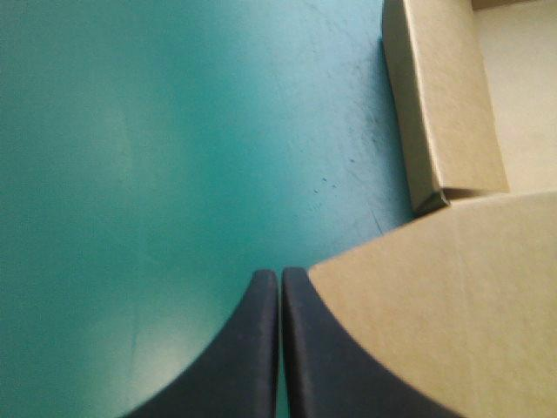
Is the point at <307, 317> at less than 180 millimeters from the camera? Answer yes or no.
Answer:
yes
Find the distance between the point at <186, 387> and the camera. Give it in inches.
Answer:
2.6
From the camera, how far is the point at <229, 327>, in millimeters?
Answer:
86
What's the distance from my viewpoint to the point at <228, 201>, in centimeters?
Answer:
39.3
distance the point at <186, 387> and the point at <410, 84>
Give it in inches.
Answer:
12.2
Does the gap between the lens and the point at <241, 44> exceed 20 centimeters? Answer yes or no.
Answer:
yes
